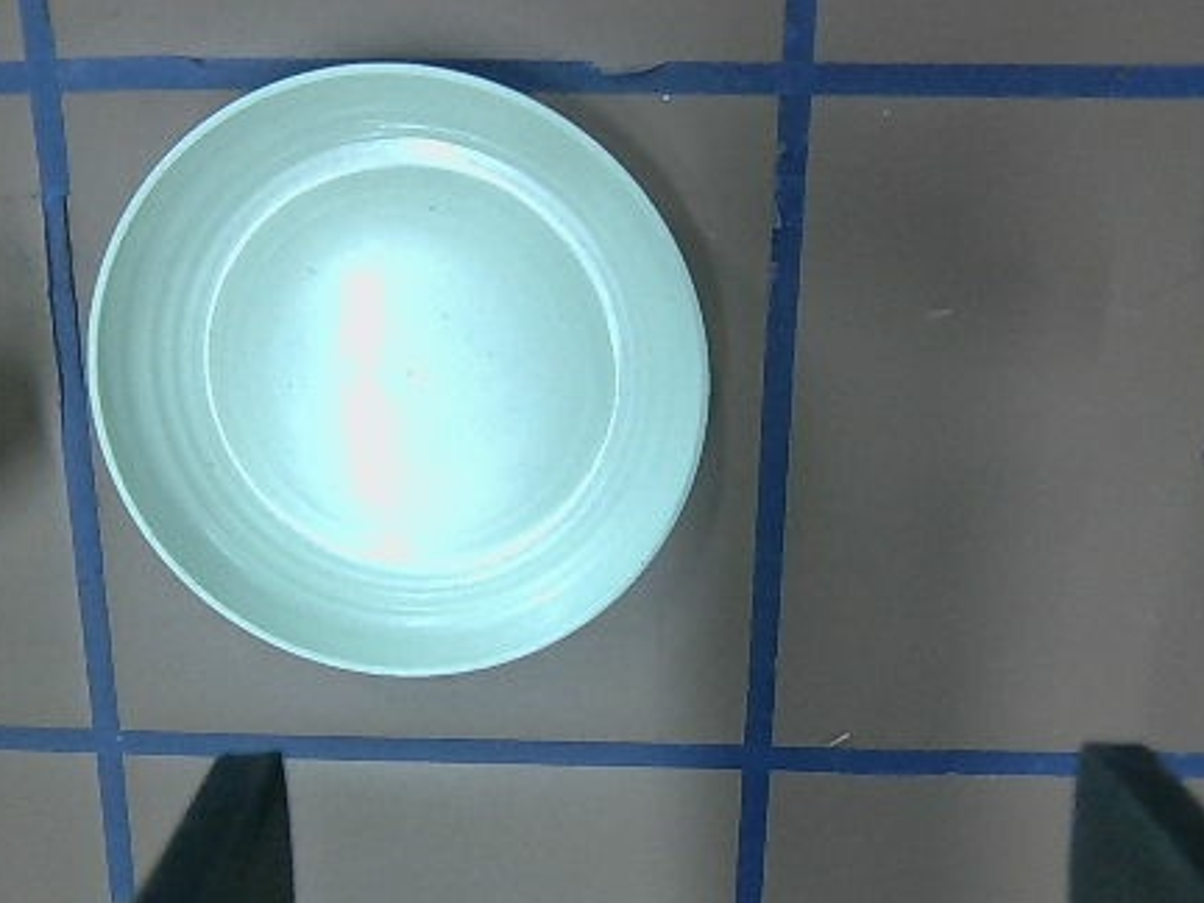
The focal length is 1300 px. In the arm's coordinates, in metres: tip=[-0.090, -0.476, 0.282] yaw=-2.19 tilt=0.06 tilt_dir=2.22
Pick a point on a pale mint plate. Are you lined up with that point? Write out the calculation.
Pale mint plate: pixel (399, 352)
Going straight down, the gripper lands at: (654, 361)
Gap right in the image ≈ -0.083 m
Gap up in the image ≈ 0.002 m
Image right, in the arm's axes = (cos(yaw), sin(yaw)) = (cos(-2.19), sin(-2.19)) = (-0.580, -0.814)
Image up, in the arm's axes = (-sin(yaw), cos(yaw)) = (0.814, -0.580)
Move = gap right × image right + gap up × image up = -0.083 × (-0.580, -0.814) + 0.002 × (0.814, -0.580) = (0.050, 0.066) m
Goal = tip + move = (-0.090, -0.476) + (0.050, 0.066) = (-0.040, -0.410) m
Distance to move = √(0.050² + 0.066²) = 0.083 m
Lined up (within 0.02 m)? 0.083 ≥ 0.02, so no
